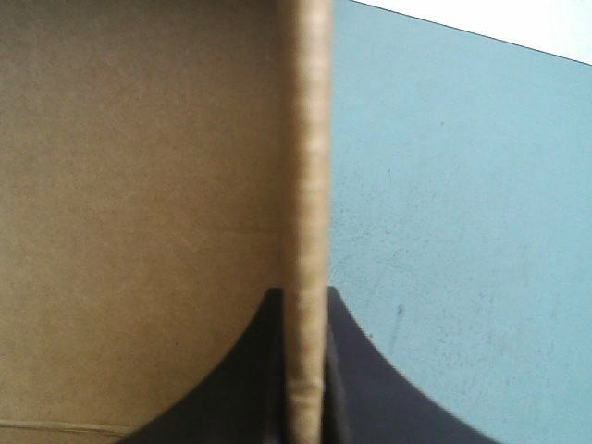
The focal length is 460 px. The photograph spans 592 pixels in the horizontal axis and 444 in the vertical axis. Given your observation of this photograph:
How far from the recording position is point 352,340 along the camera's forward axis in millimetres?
91

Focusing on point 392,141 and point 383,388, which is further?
point 392,141

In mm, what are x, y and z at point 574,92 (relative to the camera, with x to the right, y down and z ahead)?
(329, -128, 543)

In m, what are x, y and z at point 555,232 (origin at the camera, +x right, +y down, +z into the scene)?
(0.267, 0.033, 0.473)

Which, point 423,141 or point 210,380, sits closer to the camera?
point 210,380

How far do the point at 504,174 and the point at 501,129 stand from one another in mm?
56

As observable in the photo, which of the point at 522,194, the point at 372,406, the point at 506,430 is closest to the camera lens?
the point at 372,406

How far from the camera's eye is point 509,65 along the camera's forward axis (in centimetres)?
55.2

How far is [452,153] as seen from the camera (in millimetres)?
501

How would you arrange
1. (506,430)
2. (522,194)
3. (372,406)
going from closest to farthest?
(372,406), (506,430), (522,194)

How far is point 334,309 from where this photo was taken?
4.32 inches

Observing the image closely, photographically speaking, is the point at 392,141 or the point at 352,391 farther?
the point at 392,141

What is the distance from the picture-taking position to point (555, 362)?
42.4cm

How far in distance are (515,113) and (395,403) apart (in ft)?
1.740

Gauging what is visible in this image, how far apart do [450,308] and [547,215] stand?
0.151 metres

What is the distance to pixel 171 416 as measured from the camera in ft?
0.218

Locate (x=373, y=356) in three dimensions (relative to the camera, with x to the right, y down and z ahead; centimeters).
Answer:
(1.5, 2.9, 8.6)

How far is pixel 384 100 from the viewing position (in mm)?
520

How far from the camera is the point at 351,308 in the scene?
0.431m

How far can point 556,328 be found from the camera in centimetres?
43.6

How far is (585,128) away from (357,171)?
273 mm

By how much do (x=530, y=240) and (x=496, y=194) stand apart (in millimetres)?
56

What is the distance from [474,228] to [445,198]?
0.137ft
